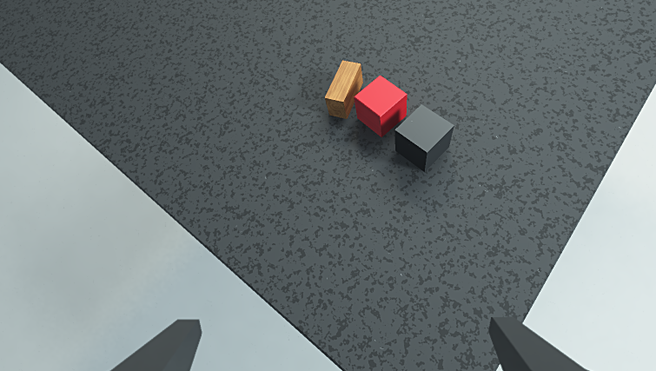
Of the spot at 74,223 and the cube at 381,105, the camera is farther from the spot at 74,223.
The offset in depth of the spot at 112,7 relative to the block at 344,89 is one hundred eighty-six millimetres.
Measured from the camera, the spot at 470,125 is three hundred seventy millimetres away.
In camera coordinates, the spot at 615,262 has a depth of one thousand sixty-seven millimetres.
The distance between the lens and the spot at 63,342 is one thousand two hundred fifty-eight millimetres.
Straight-line distance, the cube at 381,105 to the spot at 470,125: ninety-seven millimetres.
The z-distance from the camera to the spot at 430,25 is four hundred thirty-nine millimetres.
The camera is separated from the spot at 475,96 by three hundred eighty-five millimetres.
